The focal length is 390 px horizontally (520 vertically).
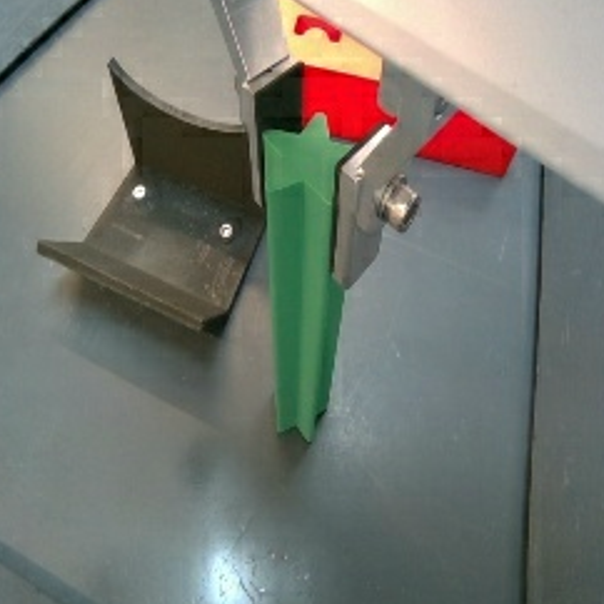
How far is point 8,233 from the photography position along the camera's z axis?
0.293 metres

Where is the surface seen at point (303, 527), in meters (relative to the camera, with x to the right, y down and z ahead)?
(0.001, 0.096, 0.222)

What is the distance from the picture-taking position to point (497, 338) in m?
0.281

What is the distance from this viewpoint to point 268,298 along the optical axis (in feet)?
0.930

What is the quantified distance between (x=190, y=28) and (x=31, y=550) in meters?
0.388

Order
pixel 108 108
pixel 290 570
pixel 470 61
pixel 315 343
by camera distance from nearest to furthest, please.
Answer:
pixel 470 61, pixel 315 343, pixel 290 570, pixel 108 108

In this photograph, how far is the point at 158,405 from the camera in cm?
24.6

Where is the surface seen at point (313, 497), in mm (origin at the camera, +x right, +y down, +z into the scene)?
(7, 86, 229)

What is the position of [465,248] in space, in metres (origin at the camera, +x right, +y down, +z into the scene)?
(0.131, -0.032, 0.314)

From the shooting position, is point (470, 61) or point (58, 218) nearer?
point (470, 61)

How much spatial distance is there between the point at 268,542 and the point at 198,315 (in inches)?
4.15

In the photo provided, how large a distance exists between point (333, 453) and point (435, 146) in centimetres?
22.5

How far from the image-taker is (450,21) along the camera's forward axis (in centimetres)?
6.7

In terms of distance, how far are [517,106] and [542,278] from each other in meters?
0.271

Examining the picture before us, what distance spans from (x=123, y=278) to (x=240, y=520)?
0.433 feet

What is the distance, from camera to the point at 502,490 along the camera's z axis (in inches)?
9.33

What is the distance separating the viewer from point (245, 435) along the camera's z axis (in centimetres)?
24.2

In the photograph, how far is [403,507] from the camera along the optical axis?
0.753 ft

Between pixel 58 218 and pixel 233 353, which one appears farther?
pixel 58 218

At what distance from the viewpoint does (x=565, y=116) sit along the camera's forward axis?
0.062 m

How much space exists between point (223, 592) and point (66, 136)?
12.30 inches

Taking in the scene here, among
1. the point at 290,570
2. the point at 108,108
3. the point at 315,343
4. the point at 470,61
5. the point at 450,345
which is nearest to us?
the point at 470,61
